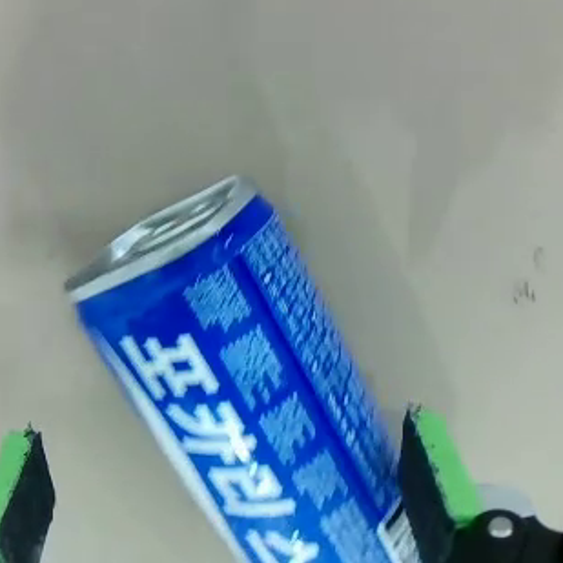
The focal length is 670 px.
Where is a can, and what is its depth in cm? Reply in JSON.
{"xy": [237, 361], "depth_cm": 13.8}
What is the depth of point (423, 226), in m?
0.188
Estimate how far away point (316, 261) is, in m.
0.186
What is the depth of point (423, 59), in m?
0.179
